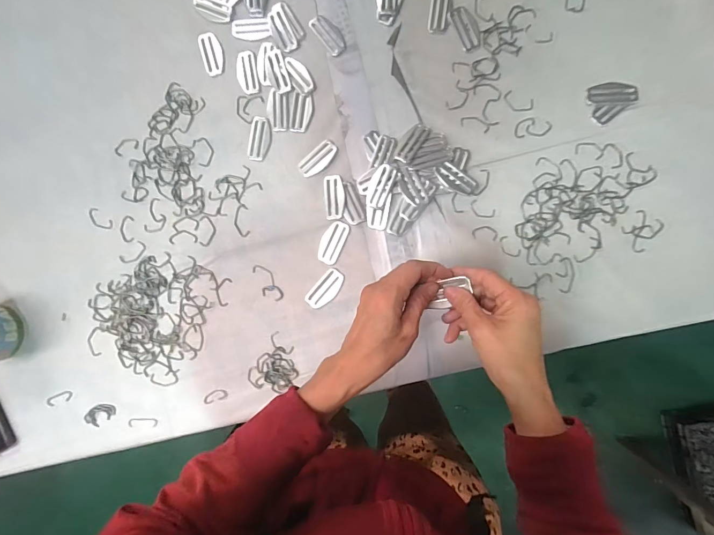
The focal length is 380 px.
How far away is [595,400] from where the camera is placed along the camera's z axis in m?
1.307

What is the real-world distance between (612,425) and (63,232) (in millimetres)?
1595

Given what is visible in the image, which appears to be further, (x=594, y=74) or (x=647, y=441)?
(x=647, y=441)

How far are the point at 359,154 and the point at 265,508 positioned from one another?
408 millimetres

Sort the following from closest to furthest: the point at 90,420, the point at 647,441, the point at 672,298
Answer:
the point at 672,298 < the point at 90,420 < the point at 647,441

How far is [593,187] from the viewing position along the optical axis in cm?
48.2

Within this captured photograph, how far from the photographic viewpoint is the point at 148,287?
535mm

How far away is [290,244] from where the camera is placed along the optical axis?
0.520 metres

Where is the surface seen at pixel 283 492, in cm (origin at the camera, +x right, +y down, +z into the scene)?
(-6.3, 19.1, 32.3)

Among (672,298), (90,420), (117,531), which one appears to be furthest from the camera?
(90,420)

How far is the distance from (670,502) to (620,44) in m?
1.352

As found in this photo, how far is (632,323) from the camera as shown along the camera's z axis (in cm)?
48.0

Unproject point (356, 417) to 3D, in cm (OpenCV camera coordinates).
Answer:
(-0.1, 49.3, 124.9)

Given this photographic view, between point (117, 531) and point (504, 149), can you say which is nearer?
point (117, 531)

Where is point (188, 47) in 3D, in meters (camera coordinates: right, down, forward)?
(-0.233, -0.304, 0.519)

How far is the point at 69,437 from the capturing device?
545 mm

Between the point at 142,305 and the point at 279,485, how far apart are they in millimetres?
347

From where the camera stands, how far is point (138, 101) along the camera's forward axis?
0.526 m

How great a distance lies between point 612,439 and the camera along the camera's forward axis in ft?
4.210

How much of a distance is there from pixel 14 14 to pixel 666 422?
1.796 metres

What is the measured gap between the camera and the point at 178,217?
53.0 centimetres

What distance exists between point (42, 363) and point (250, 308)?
32.5cm

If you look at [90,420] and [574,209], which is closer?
[574,209]
